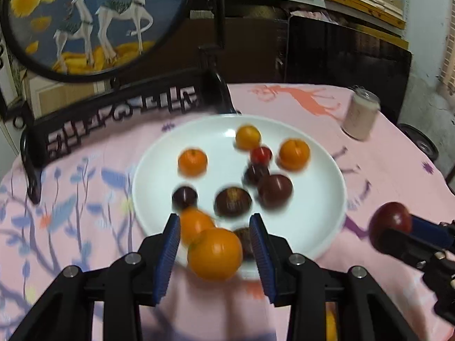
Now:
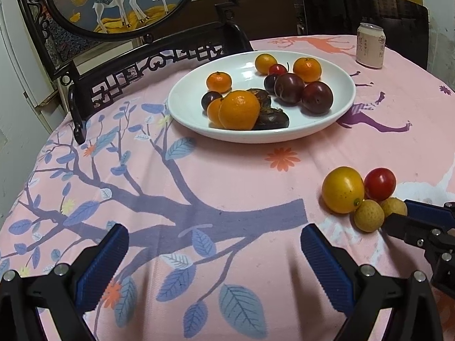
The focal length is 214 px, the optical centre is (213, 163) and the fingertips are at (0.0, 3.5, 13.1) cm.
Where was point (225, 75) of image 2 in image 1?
[201, 155]
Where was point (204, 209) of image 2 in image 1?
[178, 335]
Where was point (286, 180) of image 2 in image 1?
[261, 307]
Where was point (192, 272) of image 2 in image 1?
out of view
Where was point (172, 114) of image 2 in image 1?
[137, 212]
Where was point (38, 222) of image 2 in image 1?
[2, 299]
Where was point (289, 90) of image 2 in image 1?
[273, 196]
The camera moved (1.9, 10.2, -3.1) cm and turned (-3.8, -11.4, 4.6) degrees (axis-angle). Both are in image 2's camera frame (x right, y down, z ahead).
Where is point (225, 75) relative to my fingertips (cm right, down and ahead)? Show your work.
Match in image 1: (201, 155)
Lens distortion: too large to triangulate
Depth by eye ≈ 30.1 cm
Right of the camera ≈ 1.8 cm
Down from the camera ≈ -13.2 cm
Offset = (right, down, depth) - fingertips = (1.8, -13.2, 30.1) - (0.0, 3.5, 13.1) = (1.8, -16.7, 17.0) cm
Would the fingertips close on that exact spot? no
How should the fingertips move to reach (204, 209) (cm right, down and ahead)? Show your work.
Match in image 1: (178, 335)
Lens distortion: too large to triangulate
Depth by eye ≈ 18.2 cm
Right of the camera = (x - centre x) · depth / focal length = (204 - 213) · 18.2 / 214 = -0.8 cm
Down from the camera = (y - centre y) · depth / focal length = (209 - 163) · 18.2 / 214 = 3.9 cm
Offset = (right, down, depth) - fingertips = (-0.8, 3.9, 18.2) - (0.0, 3.5, 13.1) = (-0.8, 0.4, 5.1) cm
Would the fingertips close on that exact spot? no
